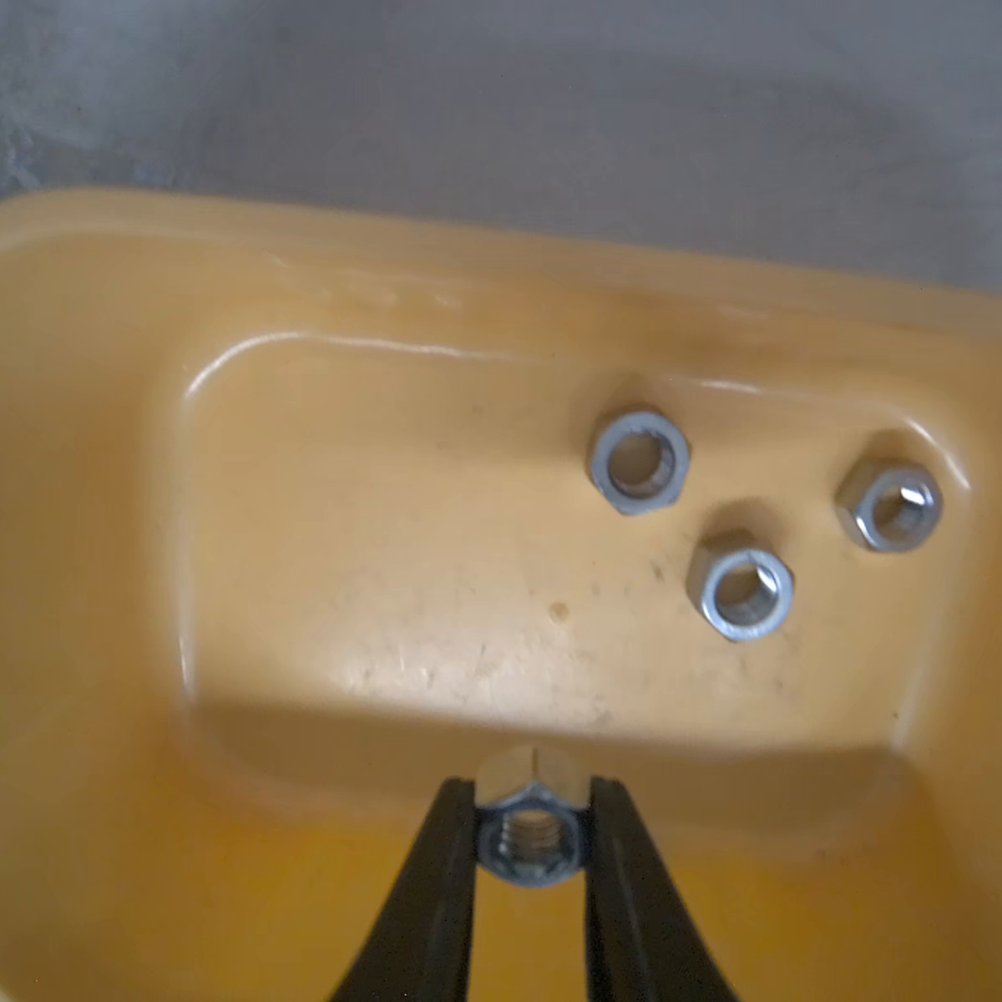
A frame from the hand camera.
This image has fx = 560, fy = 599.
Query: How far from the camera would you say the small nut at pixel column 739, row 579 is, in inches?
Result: Approx. 6.2 in.
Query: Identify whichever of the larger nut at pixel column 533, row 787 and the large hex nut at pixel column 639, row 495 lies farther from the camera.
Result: The large hex nut.
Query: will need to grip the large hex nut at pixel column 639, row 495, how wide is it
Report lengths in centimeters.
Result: Approx. 2.5 cm.
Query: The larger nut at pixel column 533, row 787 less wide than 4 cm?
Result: Yes.
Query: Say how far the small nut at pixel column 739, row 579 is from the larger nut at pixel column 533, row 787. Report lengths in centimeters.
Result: Approx. 9.4 cm.
